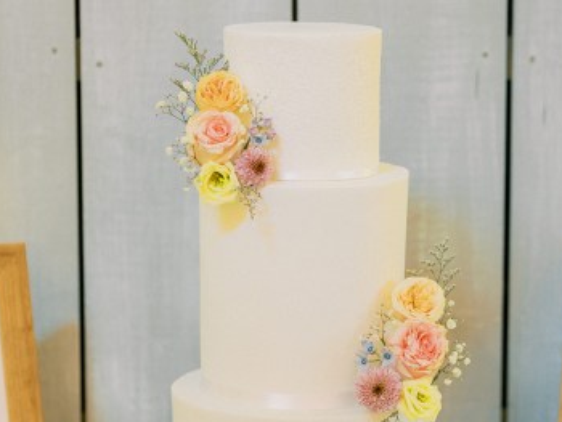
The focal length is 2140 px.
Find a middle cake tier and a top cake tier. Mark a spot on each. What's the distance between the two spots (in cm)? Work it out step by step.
Middle cake tier: at (297, 284), depth ≈ 208.1 cm
Top cake tier: at (313, 93), depth ≈ 207.5 cm
Gap across the image ≈ 18.6 cm
Depth gap = 208.1 - 207.5 = 0.6 cm
Total distance = √(gap across the image² + depth gap²) = √(18.6² + 0.6²) = 18.6 cm
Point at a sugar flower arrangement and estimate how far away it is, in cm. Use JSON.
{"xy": [411, 350], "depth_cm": 206.8}
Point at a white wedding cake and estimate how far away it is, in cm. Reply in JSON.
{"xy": [297, 340], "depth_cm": 209.1}
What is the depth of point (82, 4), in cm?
235.7
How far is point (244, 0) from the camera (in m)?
2.348
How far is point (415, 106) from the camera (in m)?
2.353
